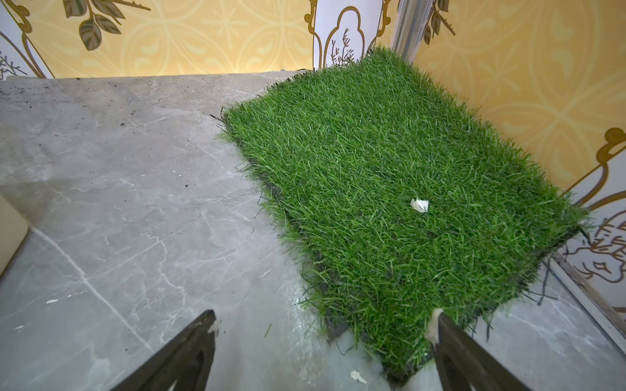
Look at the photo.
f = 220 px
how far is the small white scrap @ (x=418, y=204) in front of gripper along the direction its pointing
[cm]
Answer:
I'd say 11.4 cm.
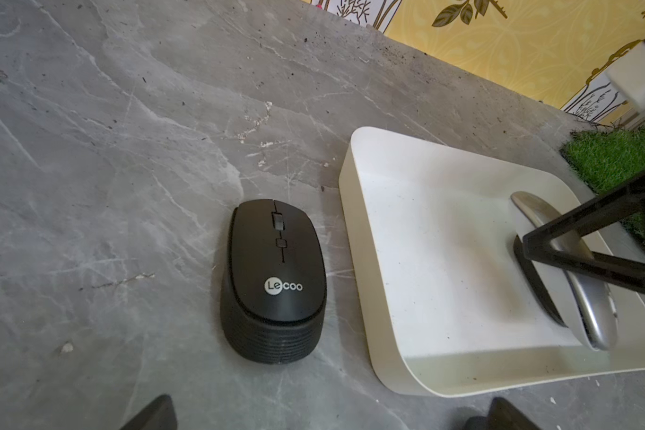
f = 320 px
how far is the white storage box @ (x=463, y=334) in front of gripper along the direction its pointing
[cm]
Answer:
I'd say 11.9 cm.
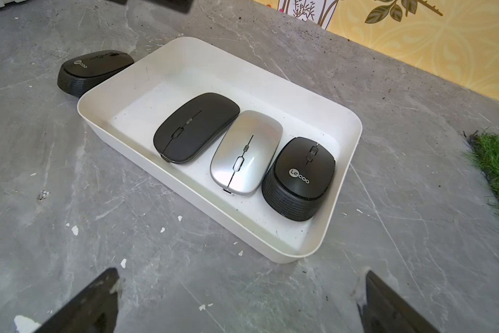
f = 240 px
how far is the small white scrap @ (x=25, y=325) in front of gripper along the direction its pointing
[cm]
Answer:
I'd say 3.6 cm.
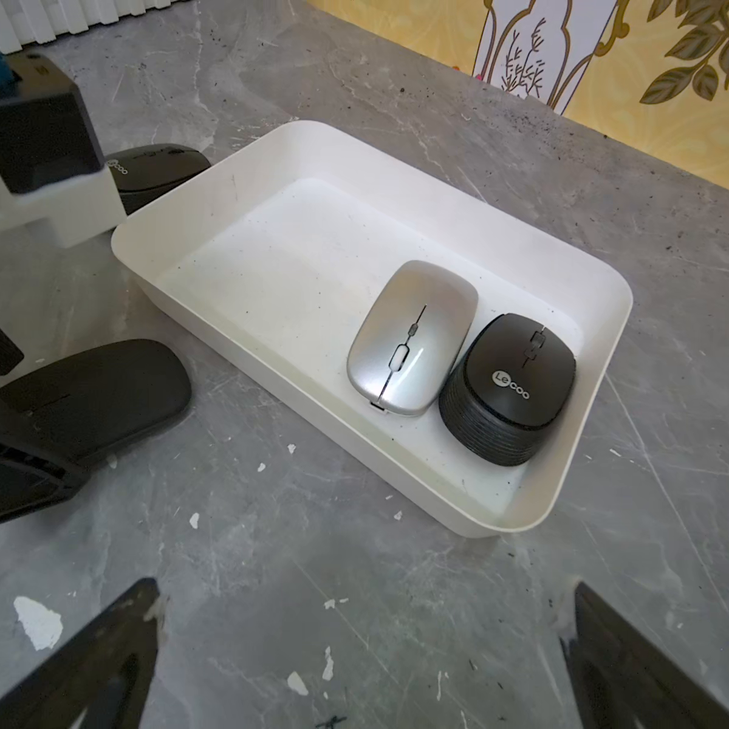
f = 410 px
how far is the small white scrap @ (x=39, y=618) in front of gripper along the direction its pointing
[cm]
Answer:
I'd say 4.5 cm.
